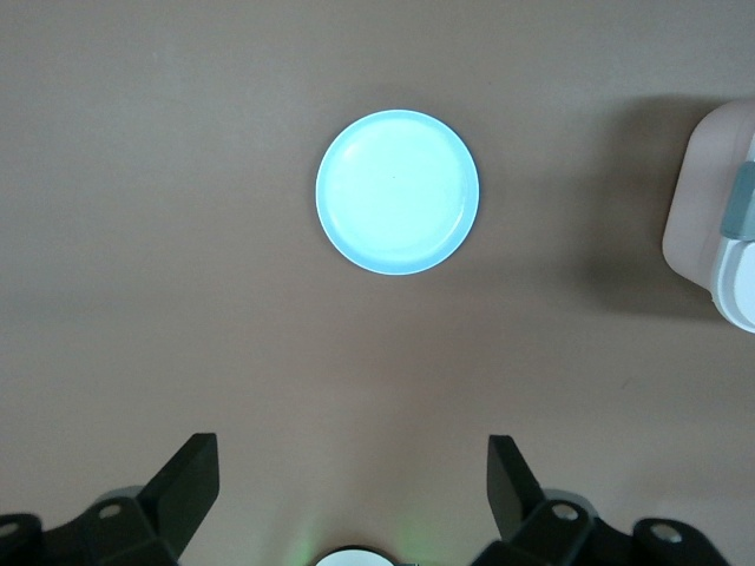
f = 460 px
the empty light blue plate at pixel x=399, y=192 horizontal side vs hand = right
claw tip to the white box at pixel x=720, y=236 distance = 42.4 cm
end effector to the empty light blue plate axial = 38.3 cm
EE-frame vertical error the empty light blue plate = up 14.0 cm
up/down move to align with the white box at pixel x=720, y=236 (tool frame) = up 8.7 cm
